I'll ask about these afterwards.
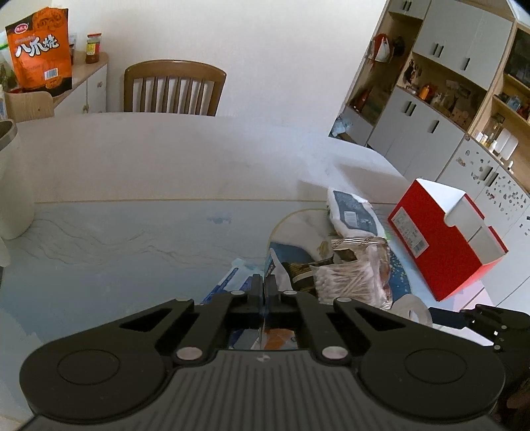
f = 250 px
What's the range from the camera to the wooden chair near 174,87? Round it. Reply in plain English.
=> That's 0.92 m.
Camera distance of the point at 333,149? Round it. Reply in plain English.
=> That's 0.62 m.
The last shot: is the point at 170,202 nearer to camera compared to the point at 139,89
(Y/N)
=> Y
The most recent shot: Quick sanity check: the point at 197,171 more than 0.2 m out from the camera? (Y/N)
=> Y
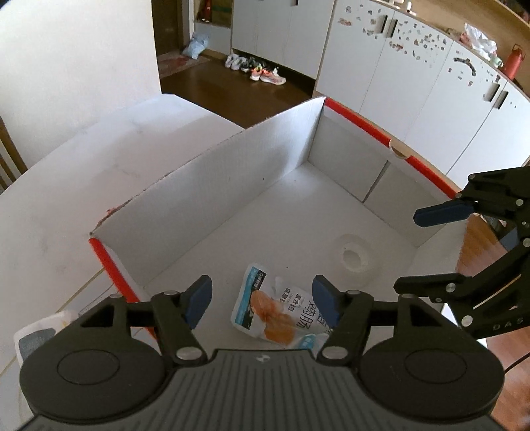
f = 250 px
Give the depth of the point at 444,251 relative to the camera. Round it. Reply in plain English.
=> Close to 0.19 m.
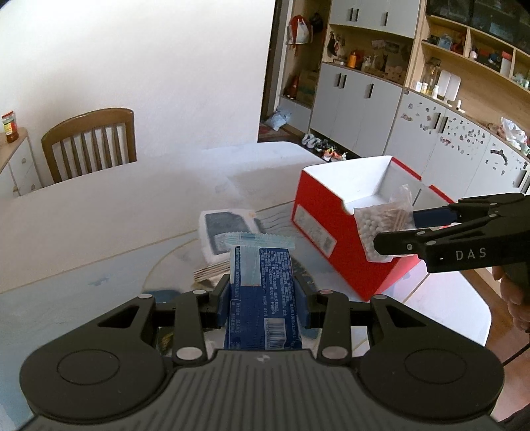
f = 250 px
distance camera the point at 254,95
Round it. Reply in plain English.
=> The depth is 1.27 m.
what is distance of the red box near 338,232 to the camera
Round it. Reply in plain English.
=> Maybe 0.35 m.
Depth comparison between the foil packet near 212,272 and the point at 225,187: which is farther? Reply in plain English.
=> It's the point at 225,187.
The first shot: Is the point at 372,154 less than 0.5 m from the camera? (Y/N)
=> N
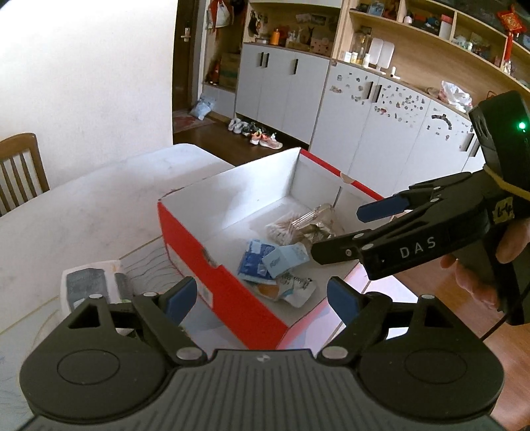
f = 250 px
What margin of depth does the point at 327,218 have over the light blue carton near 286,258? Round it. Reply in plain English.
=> 0.08 m.
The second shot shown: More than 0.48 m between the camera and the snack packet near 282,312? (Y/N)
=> N
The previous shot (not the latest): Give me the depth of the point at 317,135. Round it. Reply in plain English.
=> The depth is 2.63 m.
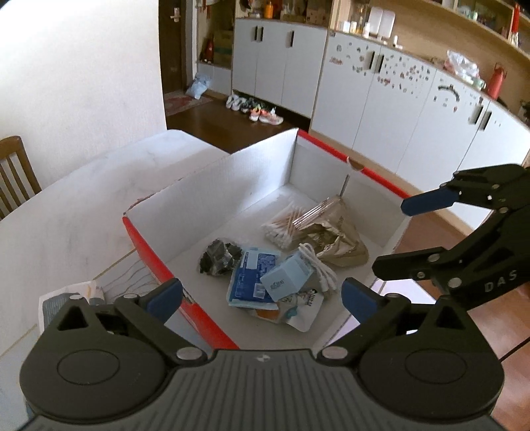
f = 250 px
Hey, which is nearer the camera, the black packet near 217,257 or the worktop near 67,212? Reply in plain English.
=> the black packet
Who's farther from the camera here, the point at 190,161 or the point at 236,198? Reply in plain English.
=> The point at 190,161 is further away.
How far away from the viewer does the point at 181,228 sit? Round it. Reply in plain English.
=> Its depth is about 0.28 m.
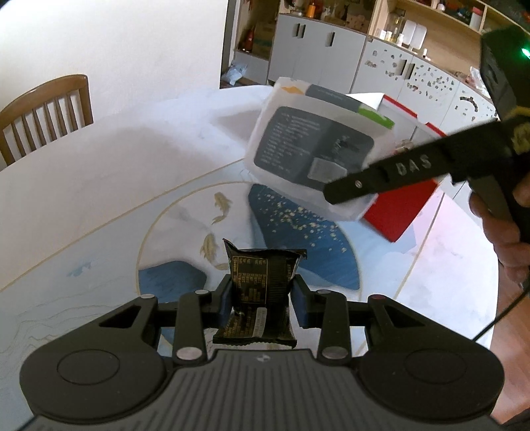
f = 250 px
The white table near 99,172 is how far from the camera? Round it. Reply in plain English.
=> That's 0.31 m.
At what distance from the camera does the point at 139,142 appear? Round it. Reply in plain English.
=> 0.37 m from the camera.
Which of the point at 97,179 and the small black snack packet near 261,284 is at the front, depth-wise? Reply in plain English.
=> The small black snack packet near 261,284 sits closer.
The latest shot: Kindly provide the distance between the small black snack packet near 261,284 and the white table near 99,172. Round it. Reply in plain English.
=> Estimated: 0.32 m.
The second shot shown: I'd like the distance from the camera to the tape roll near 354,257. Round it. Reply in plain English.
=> Maybe 0.26 m.
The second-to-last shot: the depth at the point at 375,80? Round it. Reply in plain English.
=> Looks like 1.39 m.
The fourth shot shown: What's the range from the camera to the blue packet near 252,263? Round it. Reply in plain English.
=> 0.31 m, roughly.
